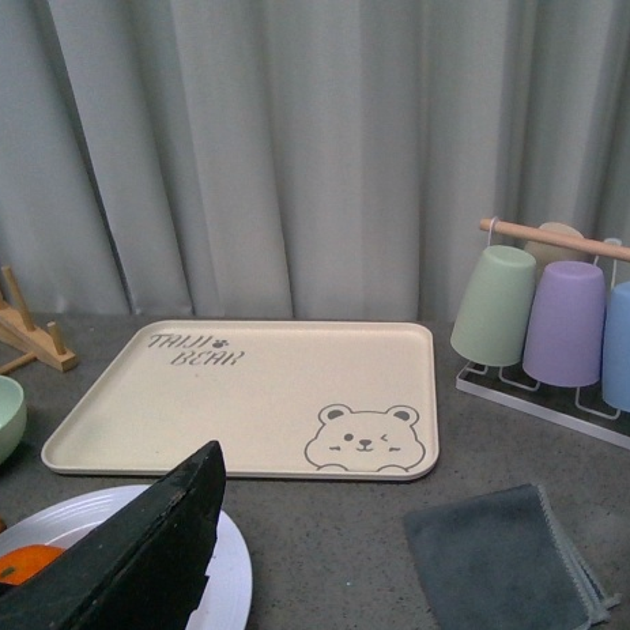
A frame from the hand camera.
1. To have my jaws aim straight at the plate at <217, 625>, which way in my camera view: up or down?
Down
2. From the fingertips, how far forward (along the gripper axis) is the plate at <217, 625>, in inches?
5.1 inches
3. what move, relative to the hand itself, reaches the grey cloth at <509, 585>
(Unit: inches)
Right by 3.0 inches, then down by 11.2 inches, then forward by 6.7 inches
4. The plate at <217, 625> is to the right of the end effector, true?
No
